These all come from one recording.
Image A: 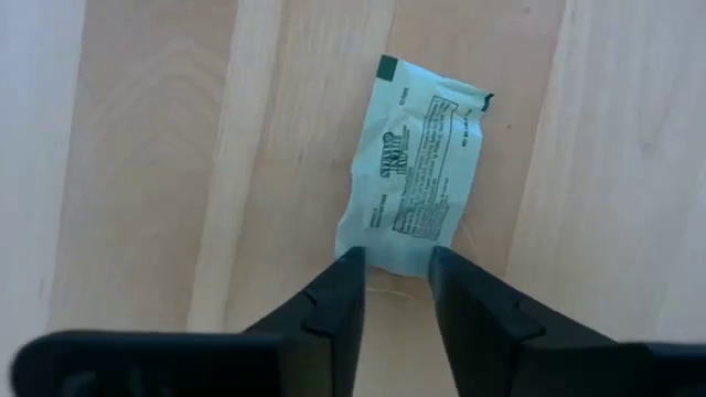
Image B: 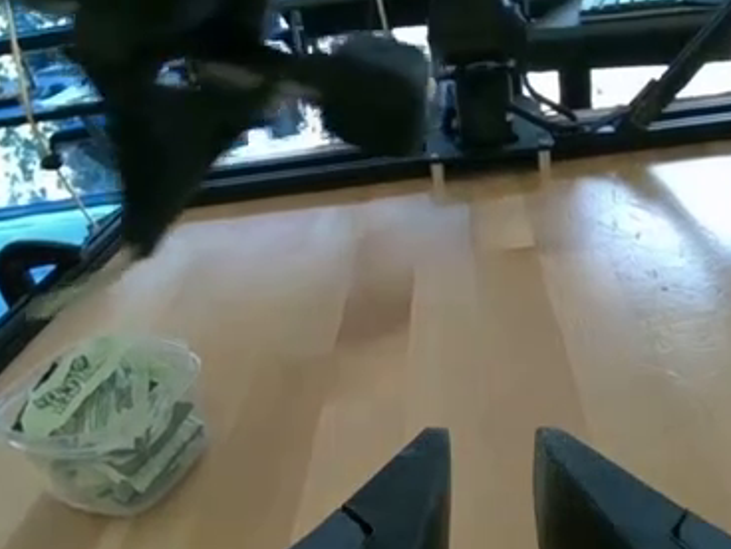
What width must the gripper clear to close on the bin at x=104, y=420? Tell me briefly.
Probably around 3.4 inches.
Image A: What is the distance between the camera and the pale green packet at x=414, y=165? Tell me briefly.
Approximately 3.3 inches.
